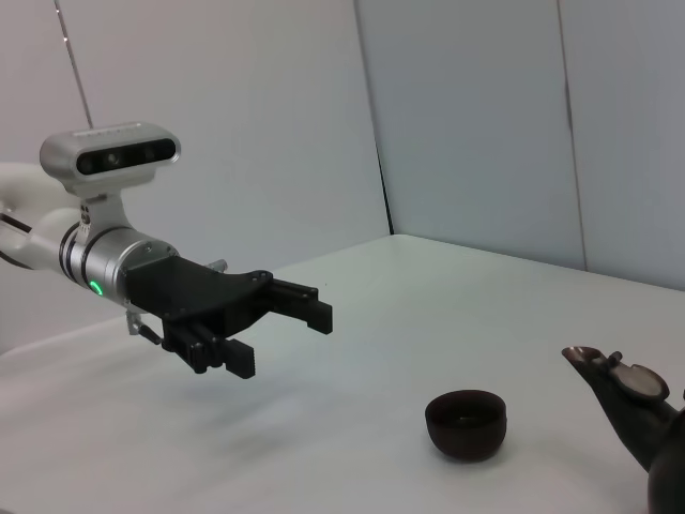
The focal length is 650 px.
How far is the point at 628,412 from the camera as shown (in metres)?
0.310

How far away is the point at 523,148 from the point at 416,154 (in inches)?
8.79

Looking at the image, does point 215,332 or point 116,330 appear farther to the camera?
point 116,330

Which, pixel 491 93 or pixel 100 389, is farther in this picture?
pixel 491 93

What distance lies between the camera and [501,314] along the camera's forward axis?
64.7 centimetres

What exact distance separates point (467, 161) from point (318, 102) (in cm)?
25.7

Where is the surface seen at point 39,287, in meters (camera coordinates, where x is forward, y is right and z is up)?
(0.834, -0.396, -0.037)

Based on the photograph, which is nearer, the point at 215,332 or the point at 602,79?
the point at 215,332

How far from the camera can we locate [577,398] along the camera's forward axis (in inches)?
18.38

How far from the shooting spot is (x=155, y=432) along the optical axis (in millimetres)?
533

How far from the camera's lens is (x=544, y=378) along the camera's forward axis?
504 mm

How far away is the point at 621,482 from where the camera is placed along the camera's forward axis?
37.0 cm

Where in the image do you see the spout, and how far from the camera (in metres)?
(610, 375), 0.317 metres

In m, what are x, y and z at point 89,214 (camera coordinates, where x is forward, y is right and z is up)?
(0.490, -0.195, 0.033)

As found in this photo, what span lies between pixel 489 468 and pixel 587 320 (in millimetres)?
245

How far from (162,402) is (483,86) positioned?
51.6cm

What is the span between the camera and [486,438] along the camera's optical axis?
1.312 ft

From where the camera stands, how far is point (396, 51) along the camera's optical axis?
0.927 meters

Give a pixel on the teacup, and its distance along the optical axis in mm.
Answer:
(466, 425), 427 mm
